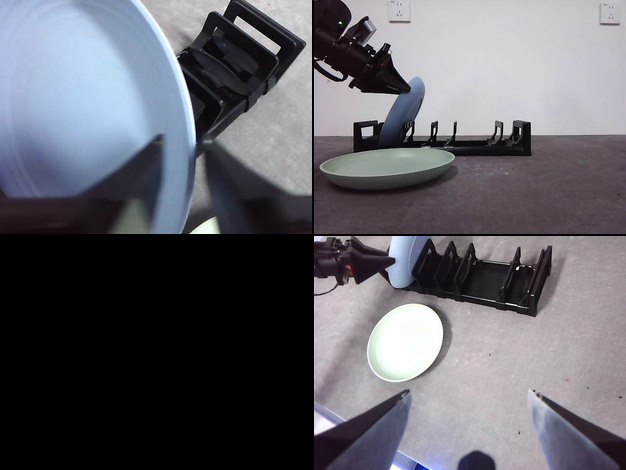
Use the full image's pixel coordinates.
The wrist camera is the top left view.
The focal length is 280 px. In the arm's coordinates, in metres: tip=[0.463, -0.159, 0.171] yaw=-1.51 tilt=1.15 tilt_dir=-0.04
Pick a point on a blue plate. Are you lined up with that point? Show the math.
Blue plate: at (73, 86)
Going straight down, the gripper lands at: (183, 142)
Error right in the picture ≈ -0.067 m
Error up in the picture ≈ 0.059 m
Picture right, in the arm's axes = (cos(yaw), sin(yaw)) = (cos(-1.51), sin(-1.51)) = (0.061, -0.998)
Picture up, in the arm's axes = (-sin(yaw), cos(yaw)) = (0.998, 0.061)
Move = error right × picture right + error up × picture up = -0.067 × (0.061, -0.998) + 0.059 × (0.998, 0.061) = (0.055, 0.070) m
Target = tip + move = (0.463, -0.159) + (0.055, 0.070) = (0.518, -0.089) m
Length of the move = √(0.055² + 0.070²) = 0.089 m
Lined up (within 0.02 m)? 0.089 ≥ 0.02, so no
